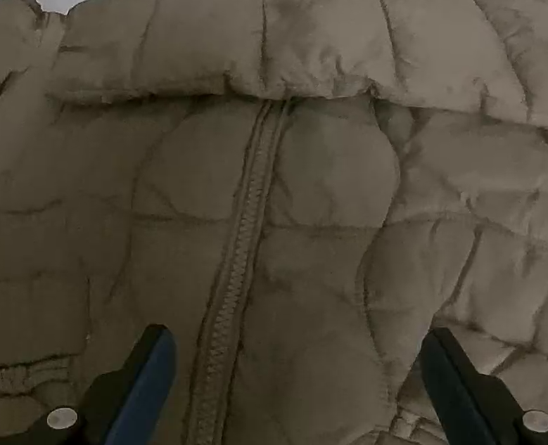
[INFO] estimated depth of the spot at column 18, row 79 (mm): 284
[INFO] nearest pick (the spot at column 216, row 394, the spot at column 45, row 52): spot at column 216, row 394
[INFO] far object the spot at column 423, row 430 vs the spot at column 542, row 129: spot at column 542, row 129
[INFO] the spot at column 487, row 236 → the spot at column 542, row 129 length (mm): 82
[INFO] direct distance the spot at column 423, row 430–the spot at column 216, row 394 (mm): 71
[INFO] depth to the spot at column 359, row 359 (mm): 141
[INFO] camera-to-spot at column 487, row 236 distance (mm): 159
